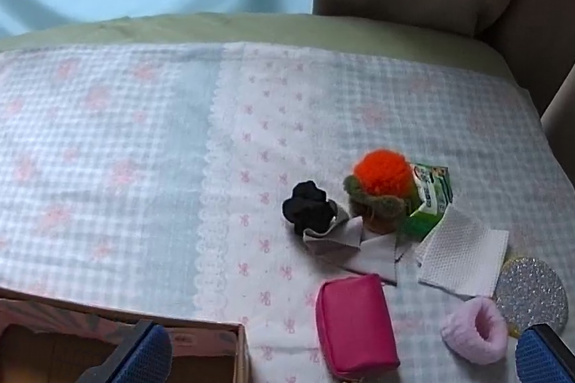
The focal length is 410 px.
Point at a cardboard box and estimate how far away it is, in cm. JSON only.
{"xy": [10, 349], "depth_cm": 32.0}
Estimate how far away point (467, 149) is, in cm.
57.9
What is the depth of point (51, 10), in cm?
77.2
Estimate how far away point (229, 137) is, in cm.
52.3
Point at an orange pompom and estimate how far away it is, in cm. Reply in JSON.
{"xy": [383, 172], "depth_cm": 46.0}
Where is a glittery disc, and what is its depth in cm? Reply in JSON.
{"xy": [531, 295], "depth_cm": 45.8}
